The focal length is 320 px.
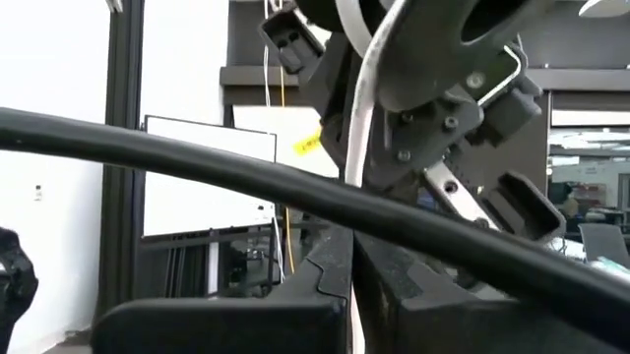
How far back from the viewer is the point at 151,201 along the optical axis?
229.1cm

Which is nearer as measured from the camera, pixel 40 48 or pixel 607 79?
pixel 40 48

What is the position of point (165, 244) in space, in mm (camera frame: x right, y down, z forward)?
(-1179, 506, 2397)

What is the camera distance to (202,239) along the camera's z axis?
2.637 m

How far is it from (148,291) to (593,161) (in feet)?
13.991

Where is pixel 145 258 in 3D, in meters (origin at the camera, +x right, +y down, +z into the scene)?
(-1.299, 0.593, 2.326)

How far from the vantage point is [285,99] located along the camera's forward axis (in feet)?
10.711

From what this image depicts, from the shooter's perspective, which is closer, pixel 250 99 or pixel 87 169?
pixel 87 169

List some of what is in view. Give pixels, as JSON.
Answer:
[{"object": "white cord", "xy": [359, 147]}, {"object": "spool", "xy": [423, 40]}]

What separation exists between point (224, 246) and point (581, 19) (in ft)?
13.170

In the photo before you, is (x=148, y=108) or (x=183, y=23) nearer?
(x=148, y=108)

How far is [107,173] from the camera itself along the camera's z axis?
1.473 feet

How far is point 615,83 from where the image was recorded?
285.8 cm

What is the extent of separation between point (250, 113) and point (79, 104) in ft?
4.744

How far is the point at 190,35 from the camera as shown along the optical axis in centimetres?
296.6

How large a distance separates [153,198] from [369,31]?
8.306 feet

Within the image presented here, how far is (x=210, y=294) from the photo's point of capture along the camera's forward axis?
9.644ft

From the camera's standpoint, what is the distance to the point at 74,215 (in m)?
2.400
